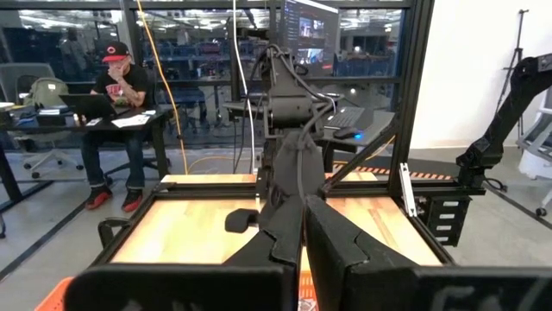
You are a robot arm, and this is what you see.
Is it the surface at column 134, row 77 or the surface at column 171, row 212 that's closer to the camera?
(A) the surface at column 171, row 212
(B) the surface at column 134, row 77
A
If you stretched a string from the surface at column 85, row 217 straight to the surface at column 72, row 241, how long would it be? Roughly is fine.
0.3 m.
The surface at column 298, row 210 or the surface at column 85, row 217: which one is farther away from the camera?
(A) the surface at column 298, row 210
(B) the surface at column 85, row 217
B
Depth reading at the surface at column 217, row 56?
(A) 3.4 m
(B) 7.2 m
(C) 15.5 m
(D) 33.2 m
A
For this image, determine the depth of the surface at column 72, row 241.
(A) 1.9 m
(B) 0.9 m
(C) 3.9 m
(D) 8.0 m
A
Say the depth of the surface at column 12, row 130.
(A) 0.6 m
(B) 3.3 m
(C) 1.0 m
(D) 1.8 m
D
